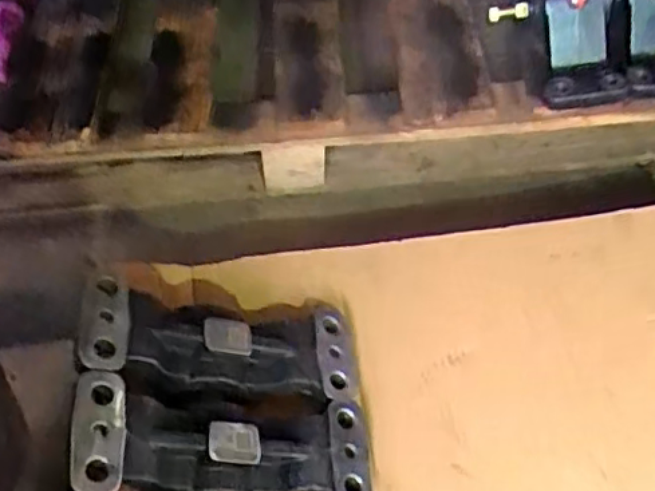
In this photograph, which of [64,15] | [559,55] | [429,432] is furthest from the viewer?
[64,15]

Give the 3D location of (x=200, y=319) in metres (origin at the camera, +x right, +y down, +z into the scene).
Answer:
(-0.100, 0.058, 0.584)

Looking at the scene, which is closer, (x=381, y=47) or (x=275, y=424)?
(x=275, y=424)

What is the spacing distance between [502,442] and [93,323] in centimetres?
33.8

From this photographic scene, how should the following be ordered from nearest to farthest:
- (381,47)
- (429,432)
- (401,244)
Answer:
1. (429,432)
2. (401,244)
3. (381,47)

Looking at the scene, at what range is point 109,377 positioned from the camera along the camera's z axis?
51.0 centimetres

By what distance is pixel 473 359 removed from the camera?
656 millimetres

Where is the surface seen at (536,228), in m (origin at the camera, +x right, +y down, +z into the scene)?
(0.192, -0.016, 0.708)

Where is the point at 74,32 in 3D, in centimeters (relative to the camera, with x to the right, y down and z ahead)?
(-34.9, -29.4, 101.7)

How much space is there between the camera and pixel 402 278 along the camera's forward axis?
69.5cm

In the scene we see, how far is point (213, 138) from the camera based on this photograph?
0.872 m

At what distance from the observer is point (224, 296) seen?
0.707 m

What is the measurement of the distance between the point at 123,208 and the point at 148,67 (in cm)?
21.7

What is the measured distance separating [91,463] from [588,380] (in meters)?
0.398

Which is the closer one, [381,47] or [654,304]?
[654,304]

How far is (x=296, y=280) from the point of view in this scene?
0.711m

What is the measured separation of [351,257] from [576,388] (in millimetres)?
224

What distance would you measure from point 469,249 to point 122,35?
652 mm

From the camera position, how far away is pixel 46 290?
3.066 ft

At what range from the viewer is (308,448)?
56.9 centimetres

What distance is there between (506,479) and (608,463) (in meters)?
0.078

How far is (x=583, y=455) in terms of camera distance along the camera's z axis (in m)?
0.603

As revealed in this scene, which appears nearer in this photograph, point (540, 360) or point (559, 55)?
point (540, 360)
